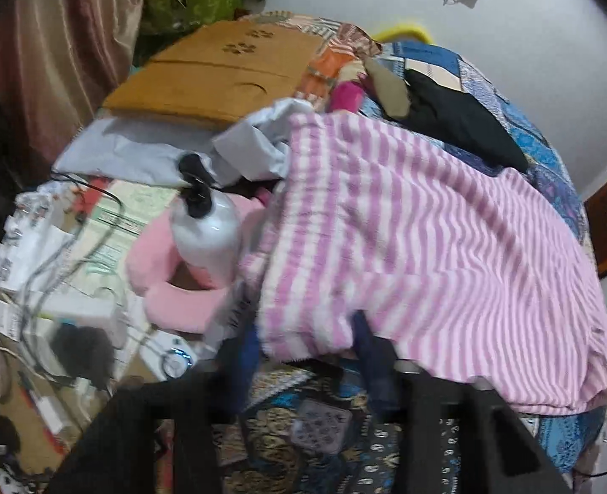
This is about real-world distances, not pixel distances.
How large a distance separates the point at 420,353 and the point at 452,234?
0.298 feet

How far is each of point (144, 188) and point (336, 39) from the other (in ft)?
2.700

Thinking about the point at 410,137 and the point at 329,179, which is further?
the point at 410,137

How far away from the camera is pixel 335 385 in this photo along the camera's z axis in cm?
12.4

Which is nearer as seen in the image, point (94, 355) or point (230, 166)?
point (94, 355)

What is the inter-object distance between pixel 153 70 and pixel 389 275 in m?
0.557

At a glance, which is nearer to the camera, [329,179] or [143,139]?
[329,179]

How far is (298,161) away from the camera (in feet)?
0.543

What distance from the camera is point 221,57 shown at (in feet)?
1.347

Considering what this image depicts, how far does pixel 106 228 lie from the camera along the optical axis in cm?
30.6

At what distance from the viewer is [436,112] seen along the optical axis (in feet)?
0.998

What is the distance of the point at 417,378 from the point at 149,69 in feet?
2.008

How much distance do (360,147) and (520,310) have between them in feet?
0.635

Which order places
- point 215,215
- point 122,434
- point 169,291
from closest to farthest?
point 122,434, point 215,215, point 169,291

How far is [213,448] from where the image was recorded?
4.4 centimetres

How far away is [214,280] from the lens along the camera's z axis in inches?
11.05

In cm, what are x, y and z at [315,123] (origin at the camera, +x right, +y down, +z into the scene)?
(0.9, -9.5, 18.3)

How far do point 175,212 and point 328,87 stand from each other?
501 mm

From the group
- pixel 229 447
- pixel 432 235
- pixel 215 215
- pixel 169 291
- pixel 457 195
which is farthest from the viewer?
pixel 169 291

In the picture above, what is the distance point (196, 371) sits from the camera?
0.073 metres

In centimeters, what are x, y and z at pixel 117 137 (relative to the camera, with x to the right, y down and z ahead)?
(-36.1, -21.5, 37.3)

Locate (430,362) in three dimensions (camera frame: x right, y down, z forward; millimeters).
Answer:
(72, 65, 123)

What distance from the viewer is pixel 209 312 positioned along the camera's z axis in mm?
273
